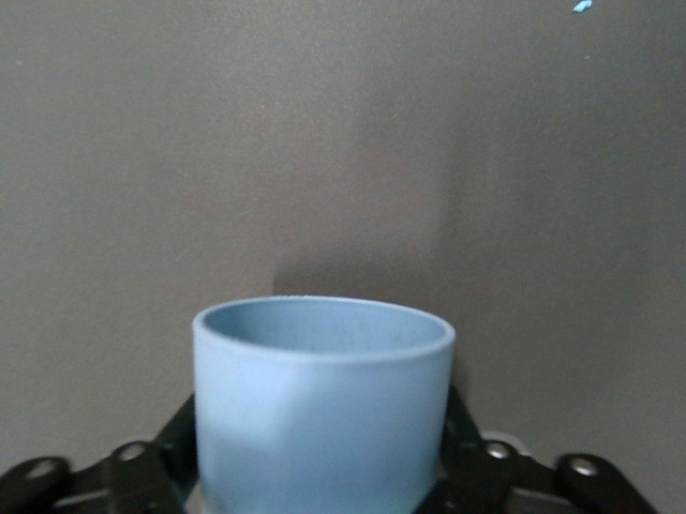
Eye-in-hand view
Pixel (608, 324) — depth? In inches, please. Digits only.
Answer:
6.3
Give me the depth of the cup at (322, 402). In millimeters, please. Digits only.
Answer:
97
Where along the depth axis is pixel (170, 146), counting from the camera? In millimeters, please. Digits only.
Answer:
175
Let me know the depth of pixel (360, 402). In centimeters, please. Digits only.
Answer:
9.9
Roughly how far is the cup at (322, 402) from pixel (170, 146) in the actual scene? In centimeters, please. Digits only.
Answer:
13.1
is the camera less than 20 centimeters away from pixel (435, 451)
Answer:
Yes.
